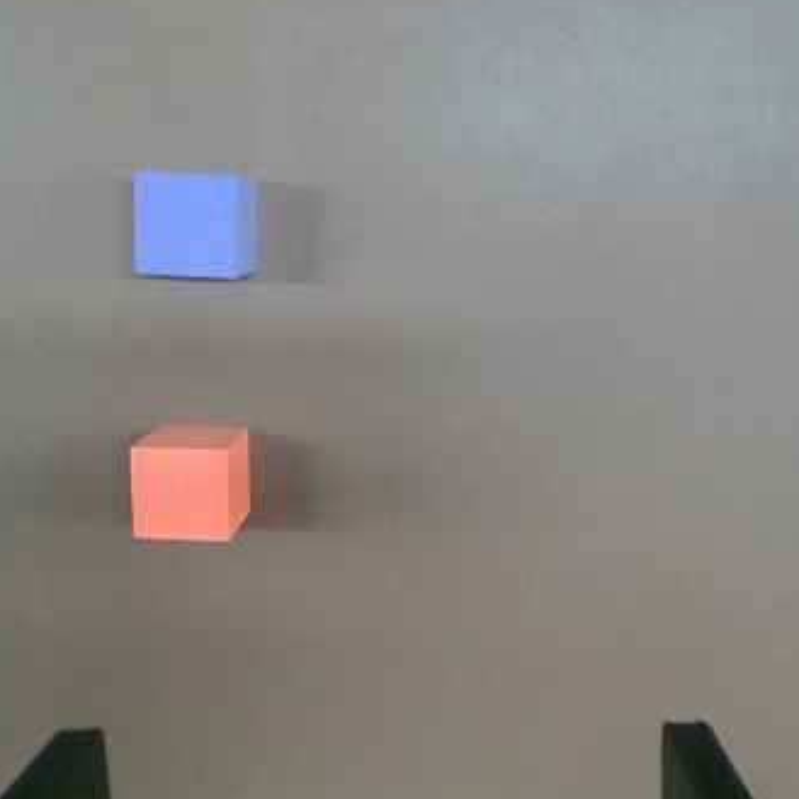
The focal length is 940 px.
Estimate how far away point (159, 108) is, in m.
0.599
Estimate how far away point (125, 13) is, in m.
0.587
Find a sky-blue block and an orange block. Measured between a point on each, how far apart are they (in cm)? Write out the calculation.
Sky-blue block: at (195, 219), depth ≈ 55.5 cm
Orange block: at (190, 494), depth ≈ 59.0 cm
Offset in the image plane ≈ 16.6 cm
Depth offset = 59.0 − 55.5 = 3.5 cm
Total distance = √(offset in the image plane² + depth offset²) = √(16.6² + 3.5²) = 17.0 cm
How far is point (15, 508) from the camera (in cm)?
66.1
